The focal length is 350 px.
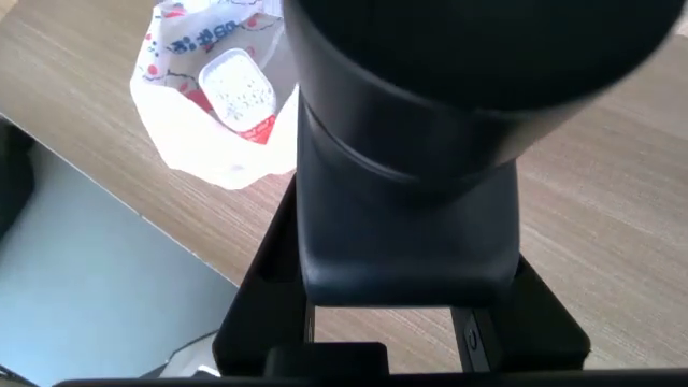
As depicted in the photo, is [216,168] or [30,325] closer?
[216,168]

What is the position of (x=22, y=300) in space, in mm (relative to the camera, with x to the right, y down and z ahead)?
(-1169, 405, 1256)

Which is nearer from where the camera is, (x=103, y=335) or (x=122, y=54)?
(x=122, y=54)

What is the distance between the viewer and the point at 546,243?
1.149 feet

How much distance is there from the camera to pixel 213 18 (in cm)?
43.9

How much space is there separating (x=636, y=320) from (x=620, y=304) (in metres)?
0.02

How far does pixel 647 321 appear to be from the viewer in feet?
1.04

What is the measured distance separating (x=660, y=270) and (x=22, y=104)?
2.736ft

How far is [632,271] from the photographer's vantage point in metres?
0.33

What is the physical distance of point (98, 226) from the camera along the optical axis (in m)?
1.30

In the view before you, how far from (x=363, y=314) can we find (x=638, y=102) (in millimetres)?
376

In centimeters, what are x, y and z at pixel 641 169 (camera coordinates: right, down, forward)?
(30.8, -2.1, 36.0)

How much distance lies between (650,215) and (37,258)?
1.76 metres

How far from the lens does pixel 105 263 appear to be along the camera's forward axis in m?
1.24

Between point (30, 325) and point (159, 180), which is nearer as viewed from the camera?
point (159, 180)

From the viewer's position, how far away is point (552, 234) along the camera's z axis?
352 millimetres

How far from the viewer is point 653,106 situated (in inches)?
14.90

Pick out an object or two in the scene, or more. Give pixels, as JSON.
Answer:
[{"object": "bottle", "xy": [430, 161]}]
